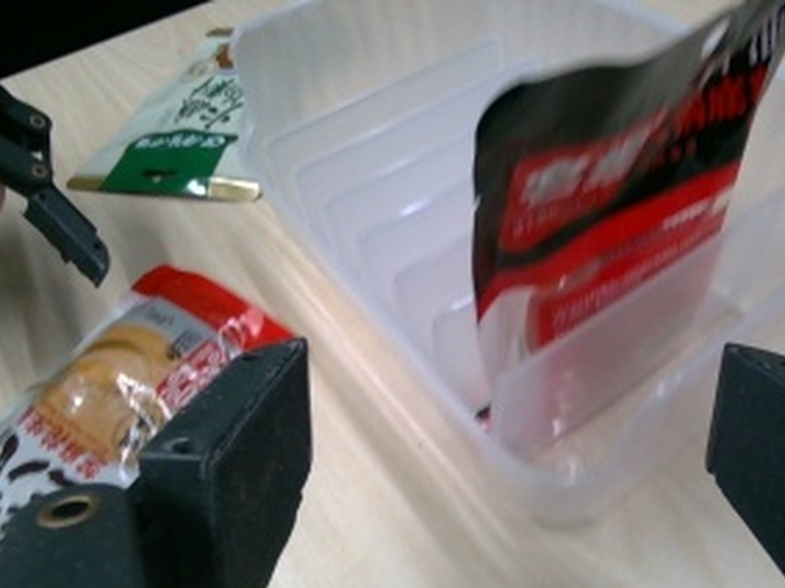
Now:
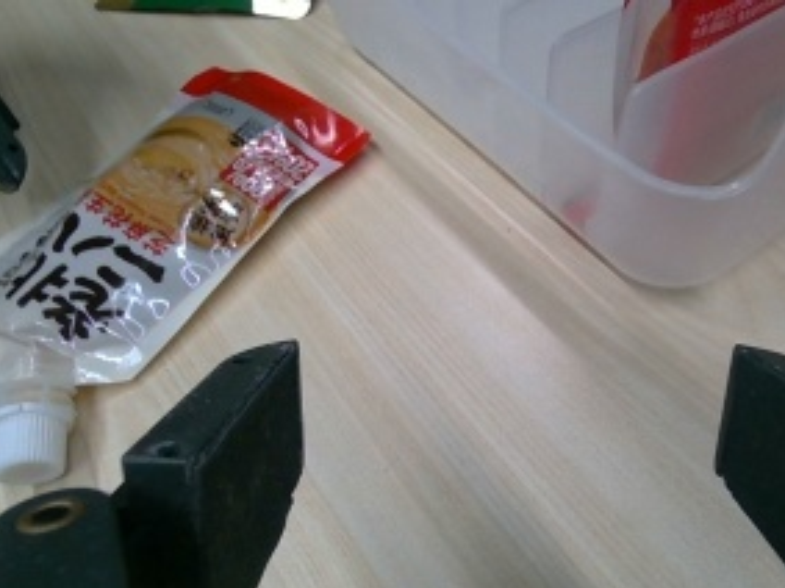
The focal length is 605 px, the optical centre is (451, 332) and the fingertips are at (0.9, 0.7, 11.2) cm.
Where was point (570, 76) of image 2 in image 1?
[451, 349]
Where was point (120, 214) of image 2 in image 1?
[58, 434]
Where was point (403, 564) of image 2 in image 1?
out of view
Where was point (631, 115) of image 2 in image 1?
[499, 399]
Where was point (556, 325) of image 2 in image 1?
[454, 554]
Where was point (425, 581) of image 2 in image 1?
out of view
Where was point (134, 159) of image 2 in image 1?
[75, 374]
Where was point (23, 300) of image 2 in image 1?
out of view
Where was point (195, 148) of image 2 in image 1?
[133, 361]
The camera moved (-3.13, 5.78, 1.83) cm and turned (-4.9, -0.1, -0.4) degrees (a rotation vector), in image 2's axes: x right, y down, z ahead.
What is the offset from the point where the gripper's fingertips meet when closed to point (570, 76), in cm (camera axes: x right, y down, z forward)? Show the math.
Same point in image 1: (451, 349)
Lens distortion: small
Corrected for the turn = (451, 349) rotated by (4.9, 0.1, 0.4) degrees = (452, 297)
Disparity in y = 297 - 76 = 221 px
Pixels from centre = 297 - 332 = -35 px
Depth = (focal length * move down - pixels from centre * move ahead) / disparity = (605 * 5.78 - (-35) * 1.83) / 221 = (3496.9 - (-64.05)) / 221 = 3560.95 / 221 = 16.1 cm
Right of the camera = (x - centre x) * depth / focal length = (570 - 451) * 16.1 / 605 = 3.2 cm
Down from the camera = (y - centre y) * depth / focal length = (76 - 332) * 16.1 / 605 = -6.8 cm
From the fingertips = (right, down, depth) - fingertips = (3.2, -6.8, 16.1) - (0.9, 0.7, 11.2) = (2.3, -7.5, 4.9) cm
Is that point where the fingertips would close? no
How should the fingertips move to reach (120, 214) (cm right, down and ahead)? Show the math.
Same point in image 1: (58, 434)
Lens distortion: small
Corrected for the turn = (58, 434) rotated by (4.9, 0.1, 0.4) degrees = (63, 379)
Disparity in y = 379 - 214 = 165 px
Pixels from centre = 379 - 332 = 47 px
Depth = (focal length * move down - pixels from centre * move ahead) / disparity = (605 * 5.78 - 47 * 1.83) / 165 = (3496.9 - 86.01) / 165 = 3410.89 / 165 = 20.7 cm
Right of the camera = (x - centre x) * depth / focal length = (120 - 451) * 20.7 / 605 = -11.3 cm
Down from the camera = (y - centre y) * depth / focal length = (214 - 332) * 20.7 / 605 = -4.0 cm
From the fingertips = (right, down, depth) - fingertips = (-11.3, -4.0, 20.7) - (0.9, 0.7, 11.2) = (-12.2, -4.7, 9.5) cm
Is that point where the fingertips would close? no
